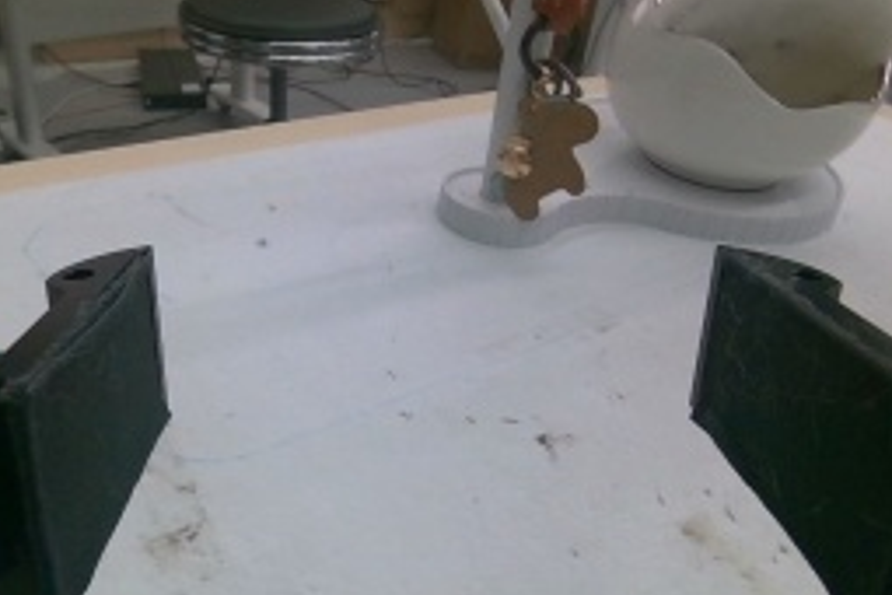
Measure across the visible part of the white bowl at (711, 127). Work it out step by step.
Real span ≈ 12.3 cm
Edge pixels: (615, 29), (835, 153)
Apparent span = √((835 - 615)² + (153 - 29)²) = 253 px
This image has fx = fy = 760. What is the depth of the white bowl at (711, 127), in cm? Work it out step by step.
Depth = focal length × real span / apparent span = 760 × 12.3 / 253 = 36.9 cm
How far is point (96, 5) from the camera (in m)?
1.72
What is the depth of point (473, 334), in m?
0.30
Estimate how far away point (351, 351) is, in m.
0.28
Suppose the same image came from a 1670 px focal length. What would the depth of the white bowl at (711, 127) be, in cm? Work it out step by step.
Depth = focal length × real span / apparent span = 1670 × 12.3 / 253 = 81.2 cm
